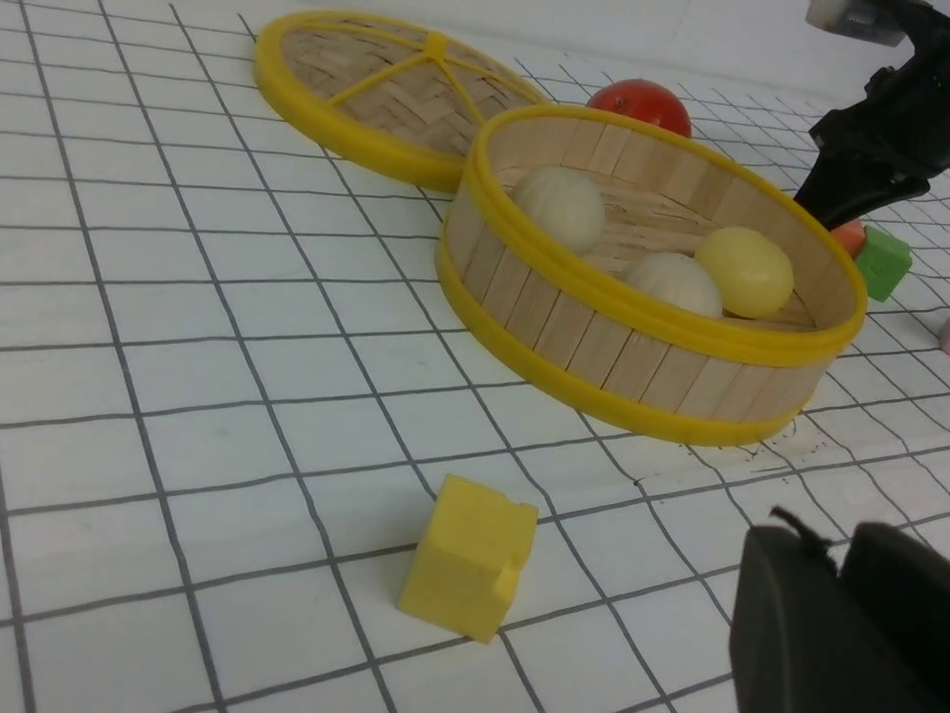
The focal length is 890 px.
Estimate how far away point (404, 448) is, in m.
0.360
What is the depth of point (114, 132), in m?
0.465
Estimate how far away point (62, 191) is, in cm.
41.1
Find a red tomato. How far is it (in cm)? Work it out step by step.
Pixel: (636, 97)
Edges: (603, 89), (688, 115)
Apparent size = √((688 − 603)² + (115 − 89)²) = 89 px
Physical size ≈ 5.8 cm
Depth = focal length × physical size / apparent size = 890 × 5.8 / 89 = 58.0 cm
